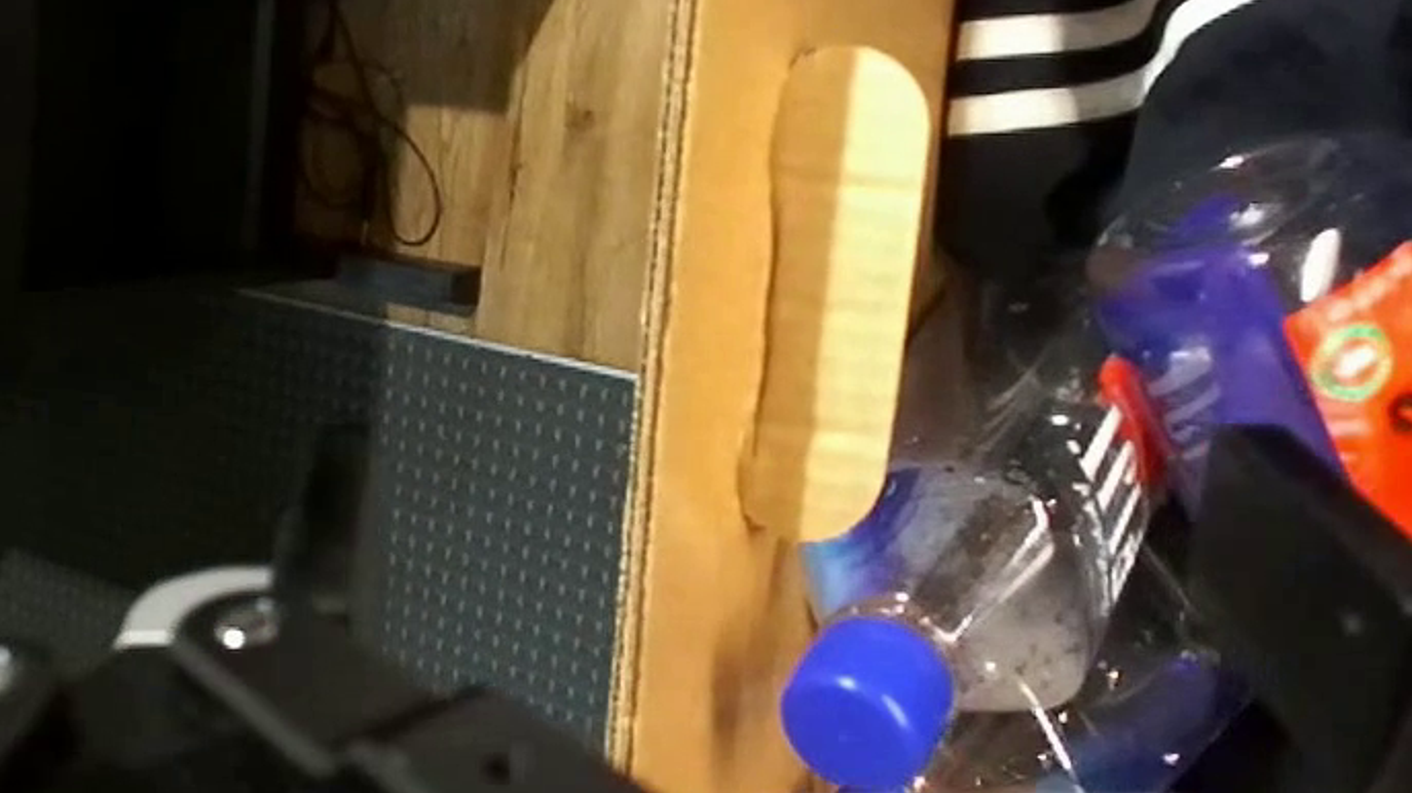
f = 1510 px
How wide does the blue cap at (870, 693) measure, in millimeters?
About 29 millimeters.
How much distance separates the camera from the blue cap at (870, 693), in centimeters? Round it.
Somewhere near 29 centimeters.
